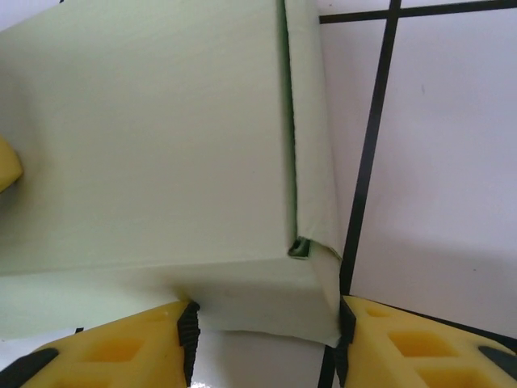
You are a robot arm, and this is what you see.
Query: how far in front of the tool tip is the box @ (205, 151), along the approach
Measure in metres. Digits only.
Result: 0.012
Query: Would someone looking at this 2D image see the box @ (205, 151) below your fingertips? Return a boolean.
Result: False
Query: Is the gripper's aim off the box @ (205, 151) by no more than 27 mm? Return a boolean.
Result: False
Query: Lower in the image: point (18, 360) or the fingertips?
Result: Point (18, 360)
